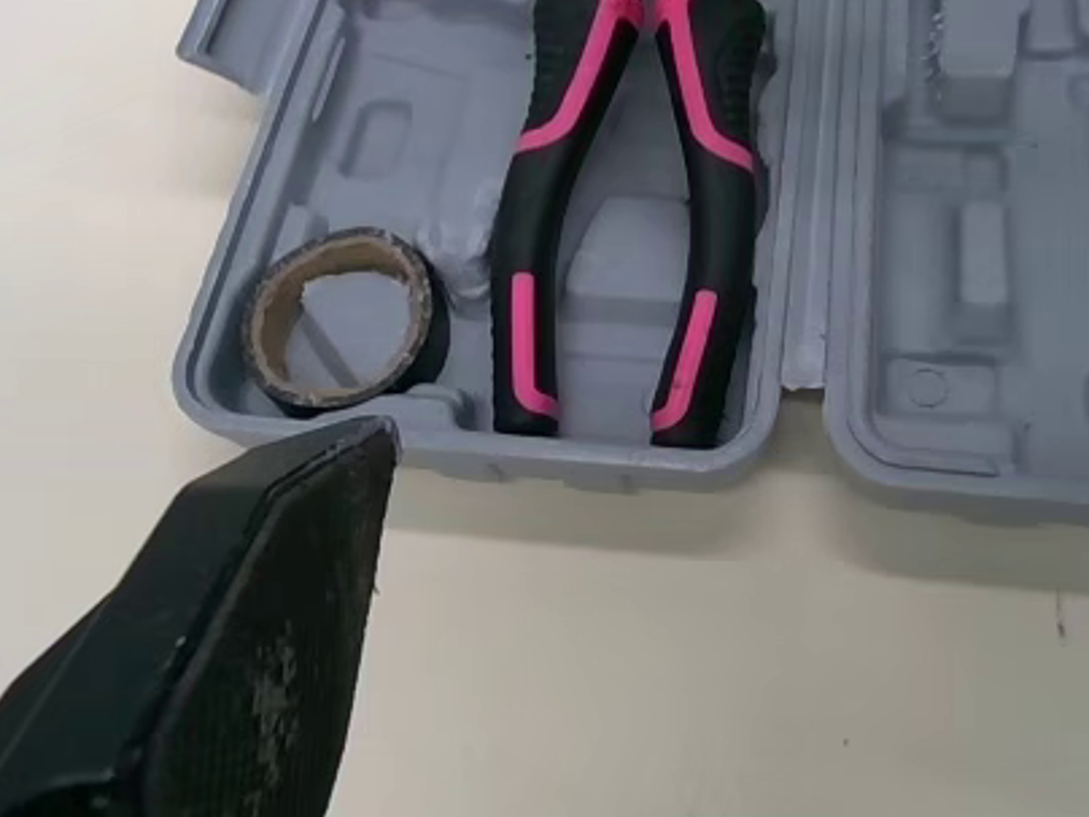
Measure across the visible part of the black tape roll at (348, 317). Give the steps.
True size ≈ 4.1 cm
Opposite edges: (244, 349), (440, 290)
Apparent size = √((440 - 244)² + (349 - 290)²) = 205 px
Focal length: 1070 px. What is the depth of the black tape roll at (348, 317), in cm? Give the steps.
Distance from the camera = focal length × true size / apparent size = 1070 × 4.1 / 205 = 21.4 cm
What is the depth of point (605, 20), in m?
0.219
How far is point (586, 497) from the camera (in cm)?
20.7
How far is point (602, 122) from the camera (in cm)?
24.2
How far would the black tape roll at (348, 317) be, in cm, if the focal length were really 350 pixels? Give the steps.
Distance from the camera = focal length × true size / apparent size = 350 × 4.1 / 205 = 7.0 cm
